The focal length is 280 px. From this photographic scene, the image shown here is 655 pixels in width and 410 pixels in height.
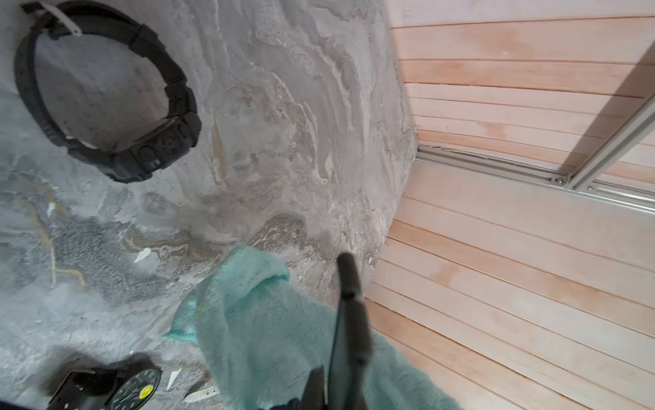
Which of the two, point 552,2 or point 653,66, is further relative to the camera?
point 653,66

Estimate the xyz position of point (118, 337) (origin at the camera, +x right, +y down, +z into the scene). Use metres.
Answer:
(-0.157, 0.093, 0.206)

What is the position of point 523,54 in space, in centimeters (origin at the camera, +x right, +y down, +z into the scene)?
(29.8, -21.3, 42.6)

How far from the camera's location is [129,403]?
0.708 feet

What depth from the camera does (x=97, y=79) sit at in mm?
161

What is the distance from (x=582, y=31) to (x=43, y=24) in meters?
0.533

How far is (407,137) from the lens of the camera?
0.633 metres

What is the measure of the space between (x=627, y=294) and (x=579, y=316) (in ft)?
0.330

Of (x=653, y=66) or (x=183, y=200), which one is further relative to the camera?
(x=653, y=66)

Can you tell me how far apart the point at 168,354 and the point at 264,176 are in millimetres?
178

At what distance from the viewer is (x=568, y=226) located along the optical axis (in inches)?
25.36

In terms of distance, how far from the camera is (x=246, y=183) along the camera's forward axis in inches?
10.67

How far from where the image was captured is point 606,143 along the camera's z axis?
1.572ft

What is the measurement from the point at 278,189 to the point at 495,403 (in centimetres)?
71.5

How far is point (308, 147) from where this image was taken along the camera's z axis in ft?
1.101

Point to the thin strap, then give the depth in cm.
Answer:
[27, 78], 12.2 cm

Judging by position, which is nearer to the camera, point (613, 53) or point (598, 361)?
point (613, 53)

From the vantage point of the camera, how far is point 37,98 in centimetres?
12.2
